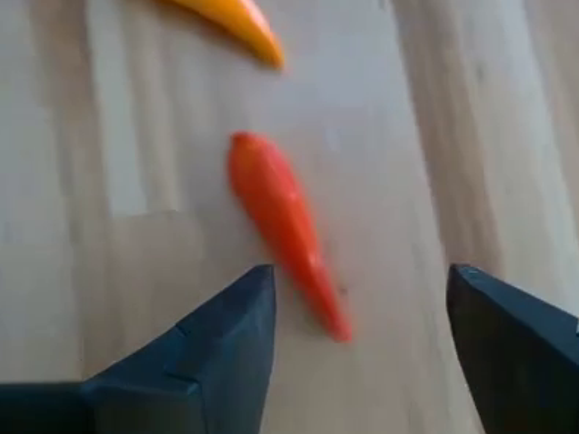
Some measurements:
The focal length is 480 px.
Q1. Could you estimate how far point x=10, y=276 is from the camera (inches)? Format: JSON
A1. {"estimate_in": 5}

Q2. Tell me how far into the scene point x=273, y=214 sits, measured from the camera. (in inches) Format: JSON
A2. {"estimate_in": 5}

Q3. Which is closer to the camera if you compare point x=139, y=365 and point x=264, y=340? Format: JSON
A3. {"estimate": "point x=139, y=365"}

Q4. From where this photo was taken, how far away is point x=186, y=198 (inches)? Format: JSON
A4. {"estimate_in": 5}

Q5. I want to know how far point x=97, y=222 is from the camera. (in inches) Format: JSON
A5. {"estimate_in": 5}

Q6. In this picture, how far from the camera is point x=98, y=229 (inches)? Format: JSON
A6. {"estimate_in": 5}

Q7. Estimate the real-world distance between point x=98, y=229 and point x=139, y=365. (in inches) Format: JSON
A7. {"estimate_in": 3}

